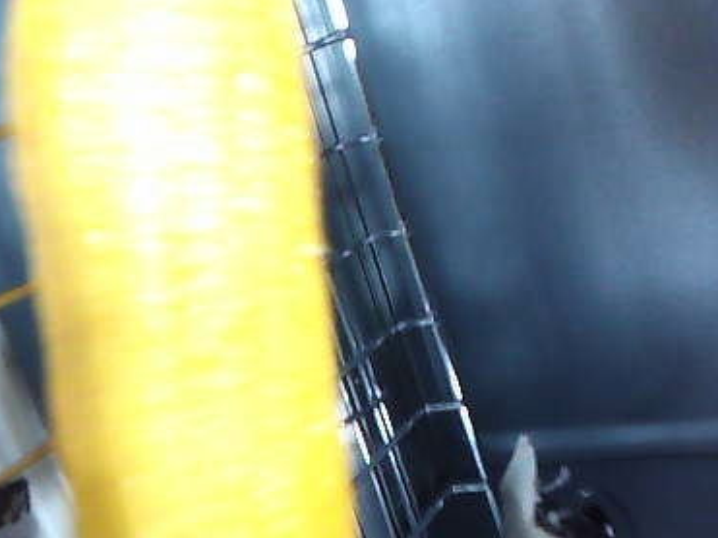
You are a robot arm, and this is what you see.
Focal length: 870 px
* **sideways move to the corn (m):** left 0.012
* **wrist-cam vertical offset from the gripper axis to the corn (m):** up 0.022
